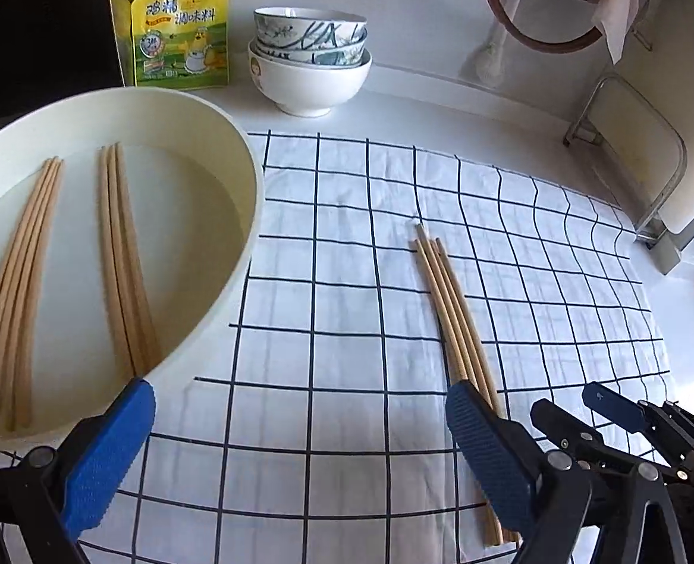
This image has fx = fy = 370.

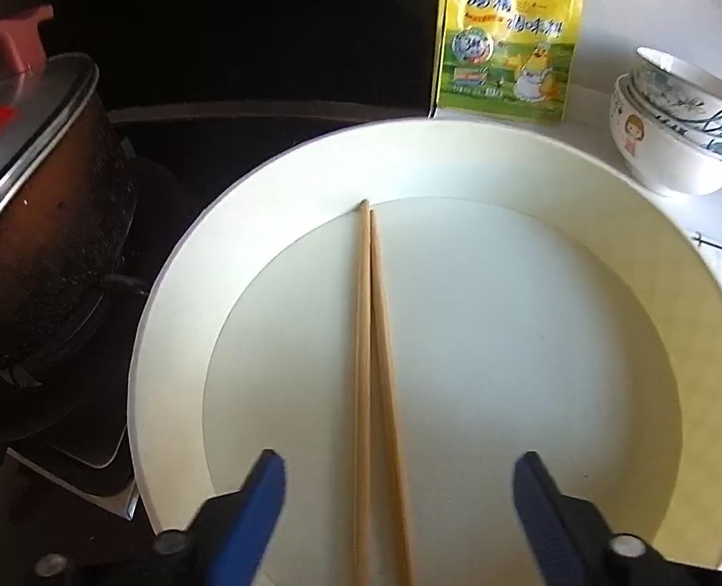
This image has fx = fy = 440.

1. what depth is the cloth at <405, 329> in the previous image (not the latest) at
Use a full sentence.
Along the camera's viewing axis, the cloth at <405, 329> in the previous image (not the latest) is 9.8 inches out.
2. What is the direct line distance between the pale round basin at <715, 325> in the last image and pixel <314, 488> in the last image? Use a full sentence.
The straight-line distance between the pale round basin at <715, 325> in the last image and pixel <314, 488> in the last image is 8.6 inches.
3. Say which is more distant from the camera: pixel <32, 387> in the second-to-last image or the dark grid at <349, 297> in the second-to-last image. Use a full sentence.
Of pixel <32, 387> in the second-to-last image and the dark grid at <349, 297> in the second-to-last image, the more remote from the camera is the dark grid at <349, 297> in the second-to-last image.
